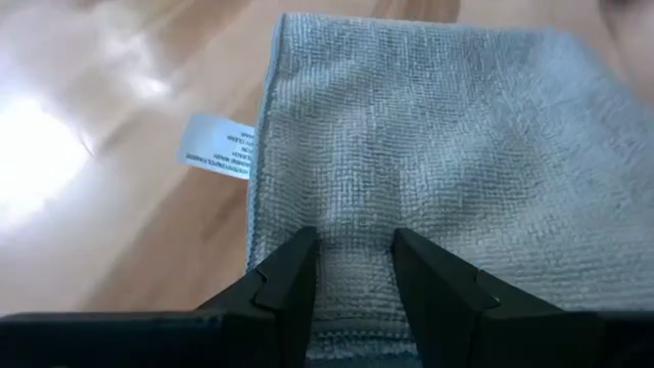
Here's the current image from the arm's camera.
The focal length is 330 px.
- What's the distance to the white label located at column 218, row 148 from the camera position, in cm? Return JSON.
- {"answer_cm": 12.7}
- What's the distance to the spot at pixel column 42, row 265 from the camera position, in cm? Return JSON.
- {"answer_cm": 9.9}
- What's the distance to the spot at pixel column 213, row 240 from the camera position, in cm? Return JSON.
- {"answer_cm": 10.5}
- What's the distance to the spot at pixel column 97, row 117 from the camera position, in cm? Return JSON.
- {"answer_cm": 13.6}
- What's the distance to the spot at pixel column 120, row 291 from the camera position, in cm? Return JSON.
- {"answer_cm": 9.5}
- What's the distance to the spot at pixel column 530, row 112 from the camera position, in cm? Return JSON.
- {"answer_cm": 14.3}
